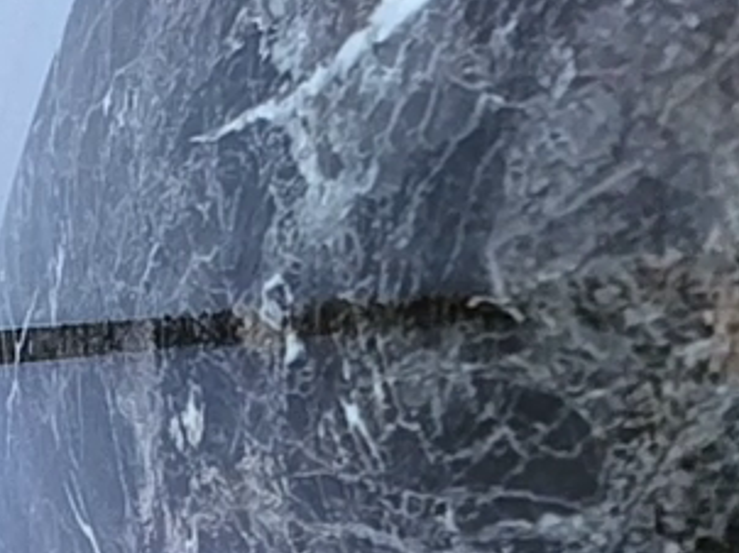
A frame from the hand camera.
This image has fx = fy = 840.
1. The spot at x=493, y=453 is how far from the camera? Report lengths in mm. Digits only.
95
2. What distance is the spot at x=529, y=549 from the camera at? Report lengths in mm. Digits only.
90
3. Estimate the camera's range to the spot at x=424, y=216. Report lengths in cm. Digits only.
10.5
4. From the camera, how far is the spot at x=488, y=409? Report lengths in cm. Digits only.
9.5
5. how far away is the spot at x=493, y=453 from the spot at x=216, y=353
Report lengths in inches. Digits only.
3.5
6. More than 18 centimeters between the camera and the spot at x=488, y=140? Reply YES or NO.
NO.
